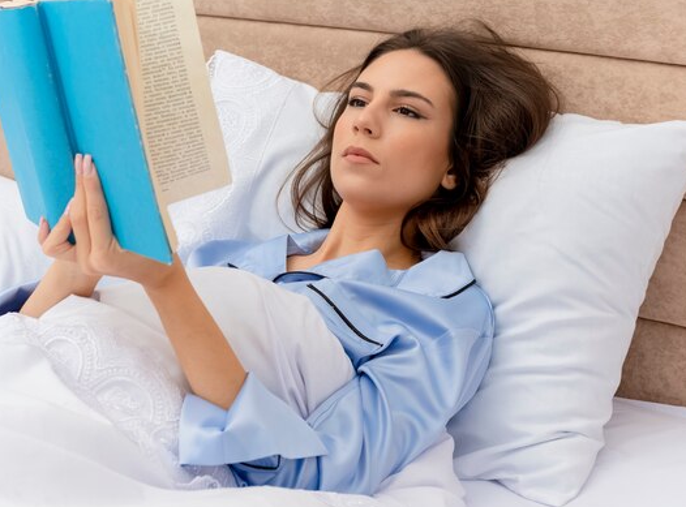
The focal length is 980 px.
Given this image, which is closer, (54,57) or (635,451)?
(54,57)

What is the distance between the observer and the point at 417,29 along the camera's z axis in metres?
1.61

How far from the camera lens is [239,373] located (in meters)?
1.14

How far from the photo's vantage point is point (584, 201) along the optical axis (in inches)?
54.8

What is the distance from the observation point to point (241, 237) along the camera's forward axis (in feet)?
5.57

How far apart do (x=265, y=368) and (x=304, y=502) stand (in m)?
0.21

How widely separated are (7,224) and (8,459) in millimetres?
905

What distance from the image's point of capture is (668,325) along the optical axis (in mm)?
1541

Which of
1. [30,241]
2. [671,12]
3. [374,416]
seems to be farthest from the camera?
[30,241]

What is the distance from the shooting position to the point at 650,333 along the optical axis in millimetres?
1552

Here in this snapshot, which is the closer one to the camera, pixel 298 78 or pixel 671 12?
pixel 671 12

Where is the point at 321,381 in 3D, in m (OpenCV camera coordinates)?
(-0.03, 0.16, 1.24)

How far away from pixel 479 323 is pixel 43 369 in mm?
605

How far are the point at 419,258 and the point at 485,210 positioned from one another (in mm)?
147

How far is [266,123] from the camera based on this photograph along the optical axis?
1.72 m

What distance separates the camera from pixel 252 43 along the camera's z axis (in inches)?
72.9

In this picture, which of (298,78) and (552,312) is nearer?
(552,312)

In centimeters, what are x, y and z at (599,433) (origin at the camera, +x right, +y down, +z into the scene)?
(36, 25, 137)

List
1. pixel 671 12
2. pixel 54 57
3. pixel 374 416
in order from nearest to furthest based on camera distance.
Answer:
pixel 54 57 → pixel 374 416 → pixel 671 12

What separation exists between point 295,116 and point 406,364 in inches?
23.3

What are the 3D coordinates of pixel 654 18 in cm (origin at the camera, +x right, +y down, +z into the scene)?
(47, -35, 148)

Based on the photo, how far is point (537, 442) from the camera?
136 centimetres

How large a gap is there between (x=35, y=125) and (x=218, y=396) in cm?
37
